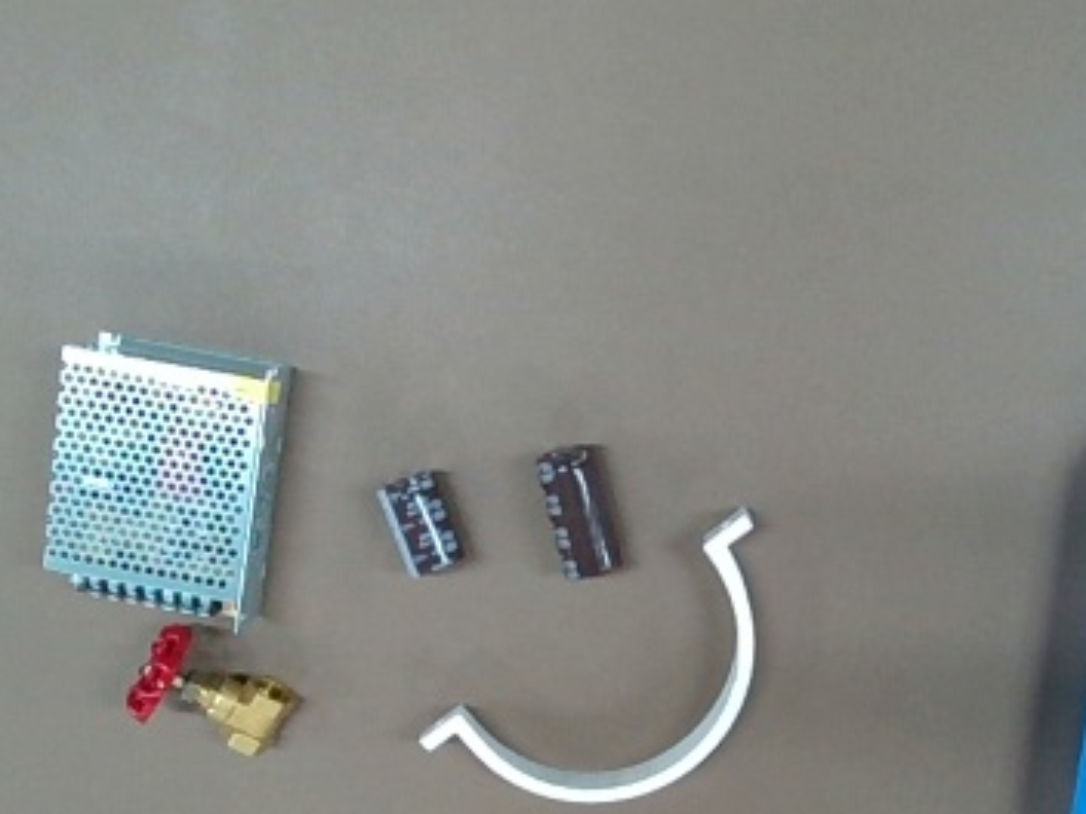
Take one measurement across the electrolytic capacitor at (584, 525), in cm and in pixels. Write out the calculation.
Actual span ≈ 6.4 cm
Endpoints: (564, 447), (598, 575)
Span in pixels = √((598 − 564)² + (575 − 447)²) = 132 px
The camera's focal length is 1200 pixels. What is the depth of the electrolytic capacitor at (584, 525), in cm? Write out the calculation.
Depth = focal length × actual span ÷ span in pixels = 1200 × 6.4 ÷ 132 = 58.2 cm
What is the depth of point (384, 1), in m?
0.56
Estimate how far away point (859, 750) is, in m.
0.62
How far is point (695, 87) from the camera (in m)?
0.56
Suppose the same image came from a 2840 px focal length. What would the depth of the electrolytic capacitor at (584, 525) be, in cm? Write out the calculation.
Depth = focal length × actual span ÷ span in pixels = 2840 × 6.4 ÷ 132 = 137.7 cm
